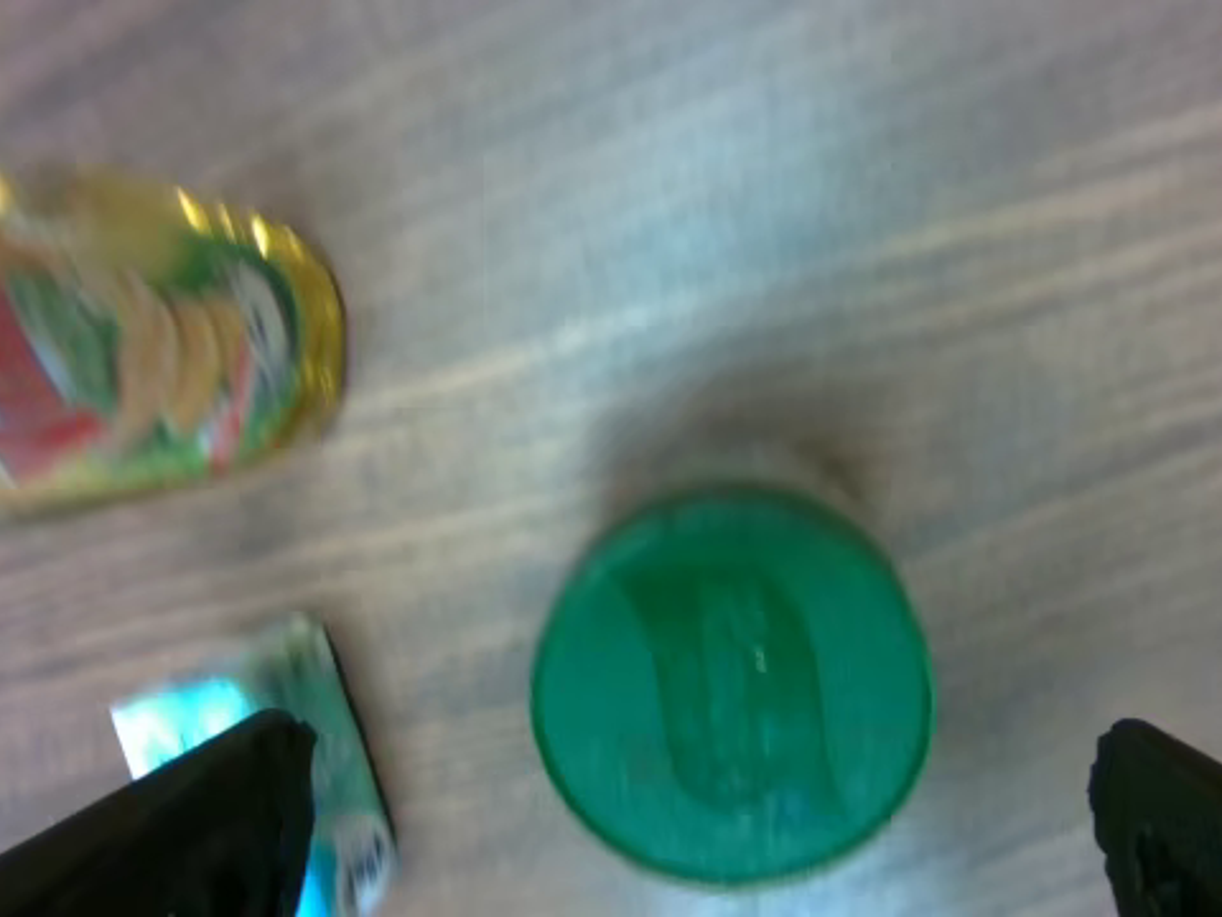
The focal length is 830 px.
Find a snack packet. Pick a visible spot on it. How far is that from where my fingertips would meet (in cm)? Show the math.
Where the fingertips would meet: pixel (719, 758), depth ≈ 9.5 cm
Snack packet: pixel (131, 314), depth ≈ 13.7 cm
Ahead = object depth - fingertip depth = 13.7 - 9.5 = 4.2 cm
Right of the fingertips ≈ -9.9 cm
Down from the fingertips ≈ -5.8 cm
Straight-line distance = √(ahead² + right² + down²) = √(4.2² + (-9.9)² + (-5.8)²) = 12.2 cm
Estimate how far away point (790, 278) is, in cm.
20.4
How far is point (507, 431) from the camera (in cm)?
21.2
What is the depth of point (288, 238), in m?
0.199
